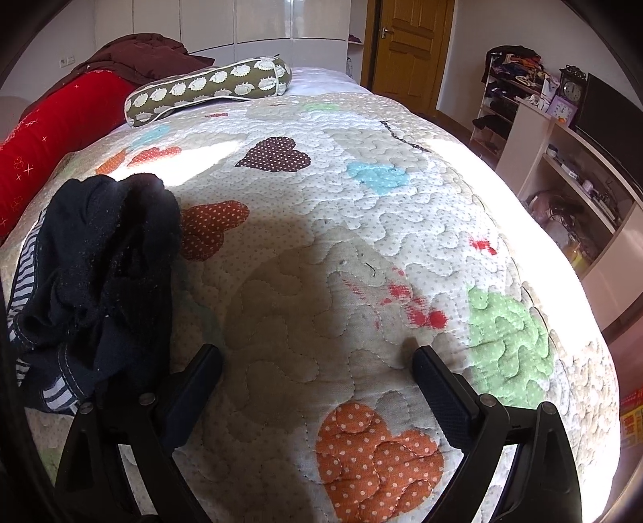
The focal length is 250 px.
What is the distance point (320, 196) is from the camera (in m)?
0.18

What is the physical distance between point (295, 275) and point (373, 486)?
0.11 metres

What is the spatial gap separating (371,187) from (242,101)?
0.45 meters

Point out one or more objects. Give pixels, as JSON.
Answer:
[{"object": "wooden door", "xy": [406, 44]}, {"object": "pants", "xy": [93, 273]}]

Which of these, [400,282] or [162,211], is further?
[400,282]

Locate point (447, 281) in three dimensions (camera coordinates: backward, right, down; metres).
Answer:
(-0.133, 0.077, 0.002)

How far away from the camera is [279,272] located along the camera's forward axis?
136 millimetres

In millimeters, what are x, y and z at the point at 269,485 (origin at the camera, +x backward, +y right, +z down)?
(-72, -19, 83)

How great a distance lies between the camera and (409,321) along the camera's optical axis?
11.9 centimetres

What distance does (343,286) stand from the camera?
13.1cm

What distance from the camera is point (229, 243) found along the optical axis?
150 millimetres

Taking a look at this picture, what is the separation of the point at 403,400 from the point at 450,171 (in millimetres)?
214

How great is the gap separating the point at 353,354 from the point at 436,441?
0.06 m

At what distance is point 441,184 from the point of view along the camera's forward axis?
189 millimetres

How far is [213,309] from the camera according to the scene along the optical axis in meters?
0.12

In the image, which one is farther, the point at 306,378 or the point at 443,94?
the point at 443,94

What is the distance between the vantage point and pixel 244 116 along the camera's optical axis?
1.036 feet

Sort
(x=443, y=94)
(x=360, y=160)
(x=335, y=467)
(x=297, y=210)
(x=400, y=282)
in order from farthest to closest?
(x=443, y=94) → (x=360, y=160) → (x=297, y=210) → (x=400, y=282) → (x=335, y=467)
